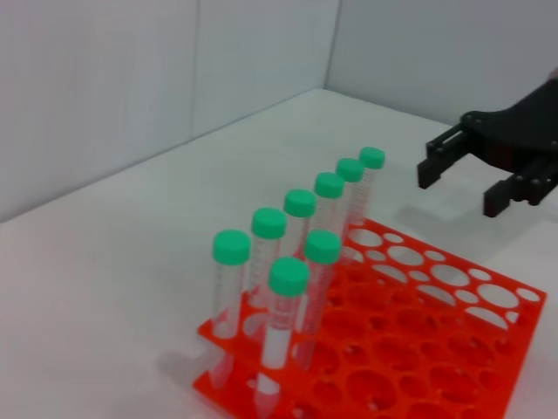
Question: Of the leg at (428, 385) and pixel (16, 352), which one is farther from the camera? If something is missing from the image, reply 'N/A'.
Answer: N/A

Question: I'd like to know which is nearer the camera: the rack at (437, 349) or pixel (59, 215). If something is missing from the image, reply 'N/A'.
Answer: The rack at (437, 349) is the nearer one.

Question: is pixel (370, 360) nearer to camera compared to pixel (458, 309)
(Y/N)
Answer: Y.

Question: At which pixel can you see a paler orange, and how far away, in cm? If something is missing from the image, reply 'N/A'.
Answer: N/A

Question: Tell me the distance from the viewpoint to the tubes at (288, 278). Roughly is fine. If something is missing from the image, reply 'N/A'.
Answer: 27cm or so.

